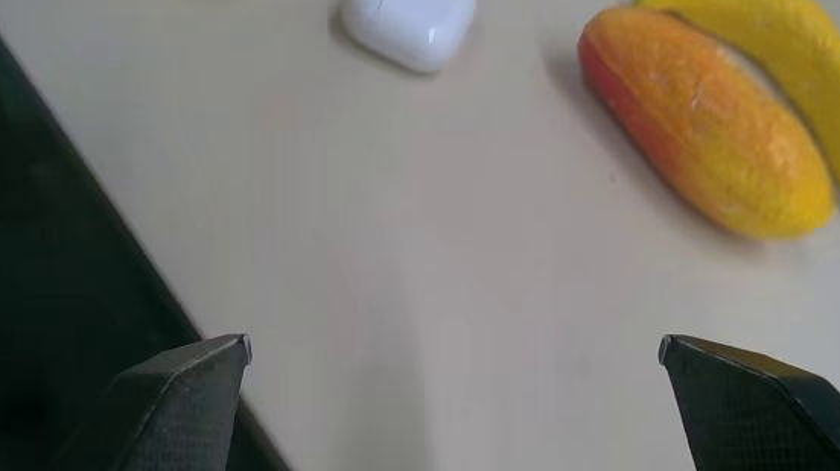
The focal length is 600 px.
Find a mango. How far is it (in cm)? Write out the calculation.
Location: (737, 155)
Opposite edges: (593, 19), (815, 227)
Apparent size = √((815 − 593)² + (227 − 19)²) = 304 px
Actual size ≈ 11.5 cm
Depth = focal length × actual size / apparent size = 600 × 11.5 / 304 = 22.7 cm
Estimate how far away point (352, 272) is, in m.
0.185
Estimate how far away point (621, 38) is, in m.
0.227
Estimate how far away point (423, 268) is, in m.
0.194
